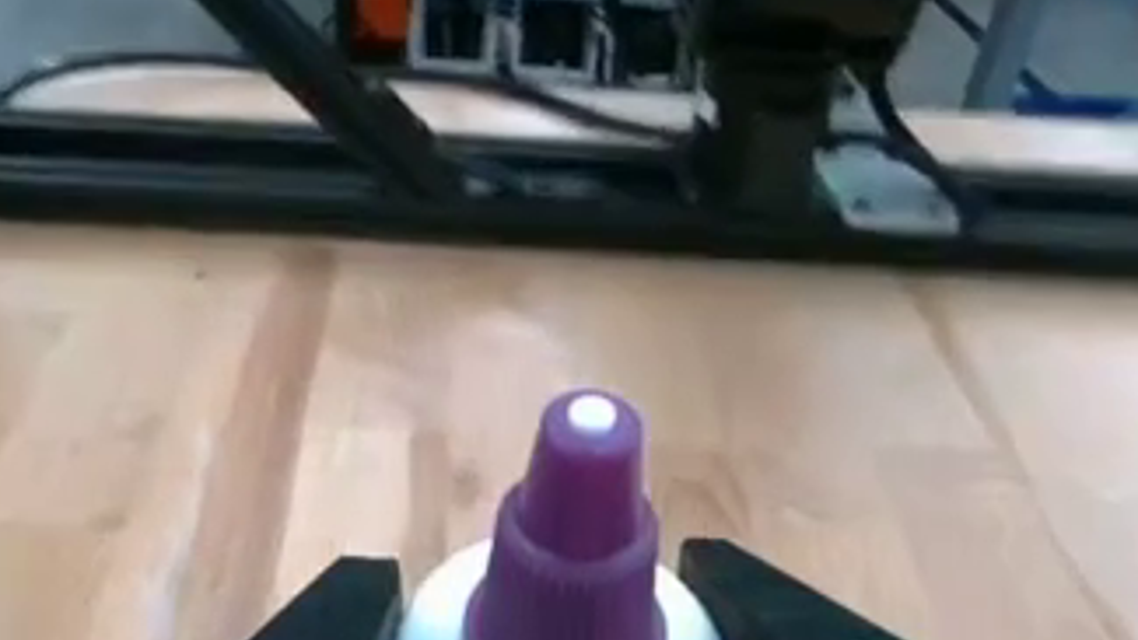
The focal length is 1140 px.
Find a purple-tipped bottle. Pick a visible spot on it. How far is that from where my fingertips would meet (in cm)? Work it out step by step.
Where the fingertips would meet: at (543, 582), depth ≈ 10.9 cm
Purple-tipped bottle: at (561, 613), depth ≈ 7.9 cm
Forward = object depth - fingertip depth = 7.9 - 10.9 = -3.0 cm
Right of the fingertips ≈ -0.2 cm
Down from the fingertips ≈ -0.3 cm
Straight-line distance = √(forward² + right² + down²) = √((-3.0)² + (-0.2)² + (-0.3)²) = 3.0 cm
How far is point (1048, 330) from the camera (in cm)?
44.4
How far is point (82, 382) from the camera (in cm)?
38.6
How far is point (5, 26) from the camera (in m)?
2.887
